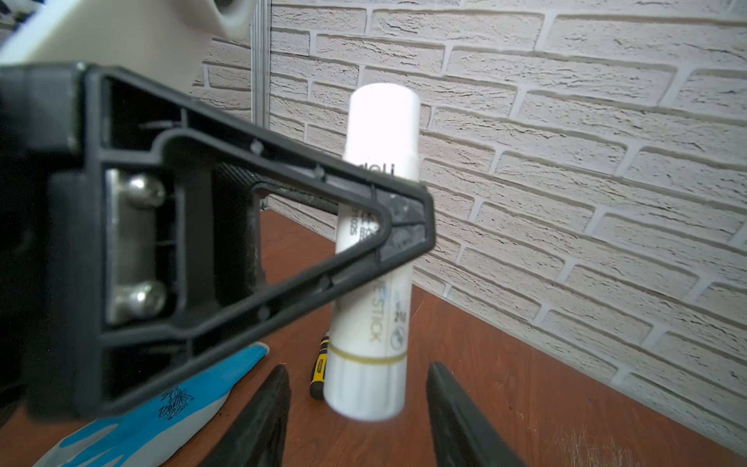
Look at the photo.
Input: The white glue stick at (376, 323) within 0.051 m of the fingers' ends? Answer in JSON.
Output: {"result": true}
